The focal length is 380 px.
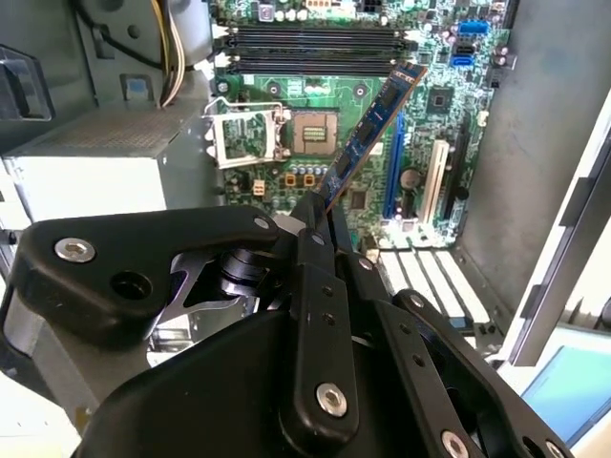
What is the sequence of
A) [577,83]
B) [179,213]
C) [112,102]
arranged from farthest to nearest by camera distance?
[112,102] > [577,83] > [179,213]

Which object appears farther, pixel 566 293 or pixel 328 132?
pixel 328 132

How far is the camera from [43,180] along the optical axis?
0.21 m

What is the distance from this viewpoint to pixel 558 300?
249 millimetres

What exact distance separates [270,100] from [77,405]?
30.1 cm

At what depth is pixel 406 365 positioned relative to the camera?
0.08 metres

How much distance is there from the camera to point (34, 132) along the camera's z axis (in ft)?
0.76

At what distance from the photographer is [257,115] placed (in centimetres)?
33.5

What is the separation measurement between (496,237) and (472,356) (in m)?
0.27

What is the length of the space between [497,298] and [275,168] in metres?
0.23

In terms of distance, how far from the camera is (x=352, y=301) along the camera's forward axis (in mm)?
106

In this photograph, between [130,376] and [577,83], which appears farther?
[577,83]

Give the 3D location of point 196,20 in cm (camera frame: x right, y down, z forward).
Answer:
(-8.8, -16.9, 30.5)

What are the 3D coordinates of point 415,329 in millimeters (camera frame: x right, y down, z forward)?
(27, 25, 92)

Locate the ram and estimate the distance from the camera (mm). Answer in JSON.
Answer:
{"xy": [377, 129], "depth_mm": 143}

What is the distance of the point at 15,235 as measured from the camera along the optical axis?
218mm

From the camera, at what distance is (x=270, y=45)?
30.3 cm

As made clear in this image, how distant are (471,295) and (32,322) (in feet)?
1.16
